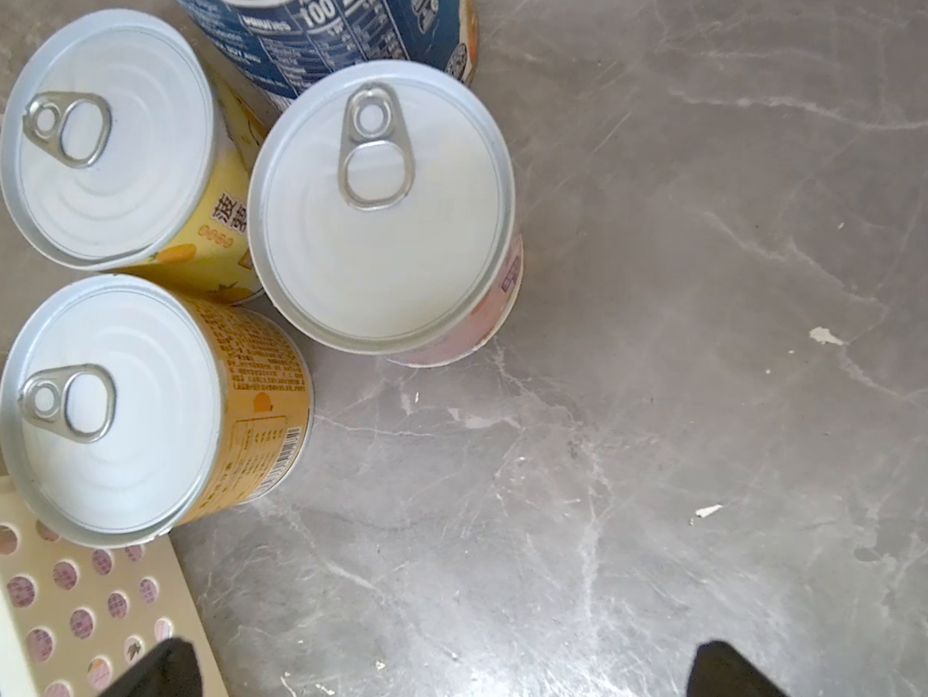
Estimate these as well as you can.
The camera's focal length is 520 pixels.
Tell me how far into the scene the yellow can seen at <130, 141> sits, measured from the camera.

~0.16 m

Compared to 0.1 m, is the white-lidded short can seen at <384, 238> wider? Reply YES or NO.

NO

